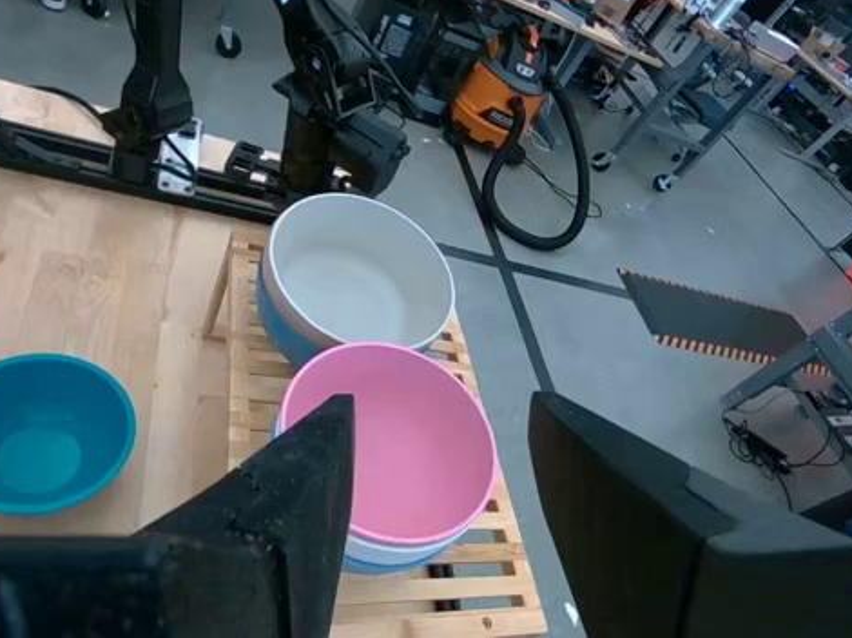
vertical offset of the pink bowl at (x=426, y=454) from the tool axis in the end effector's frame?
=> down: 19.2 centimeters
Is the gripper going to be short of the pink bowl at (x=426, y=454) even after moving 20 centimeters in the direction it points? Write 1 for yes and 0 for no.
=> 1
